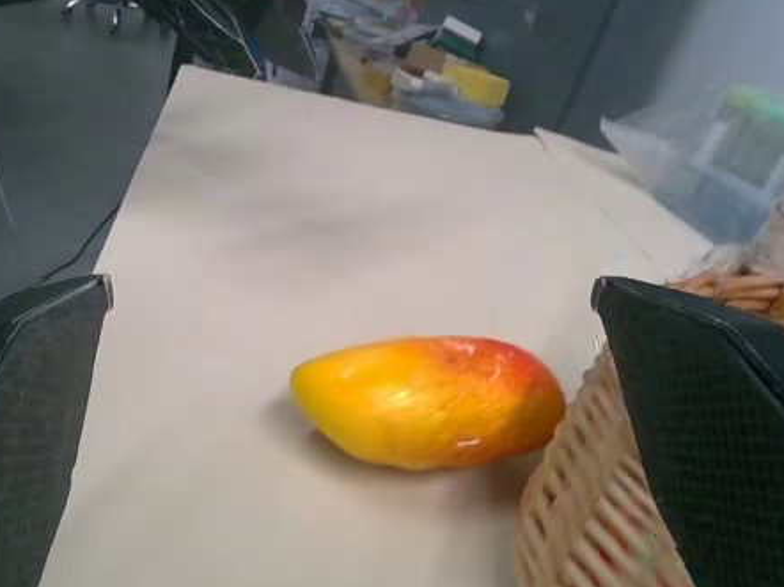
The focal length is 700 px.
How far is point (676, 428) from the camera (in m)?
0.080
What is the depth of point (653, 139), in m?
0.738
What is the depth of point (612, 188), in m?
0.727
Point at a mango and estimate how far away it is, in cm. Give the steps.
Position in the image: (435, 401)
Opposite edges: (428, 337), (428, 469)
Size in pixels = 469 - 337 = 132 px
True size ~ 5.0 cm
Distance from the camera = focal length * true size / size in pixels = 700 * 5.0 / 132 = 26.5 cm
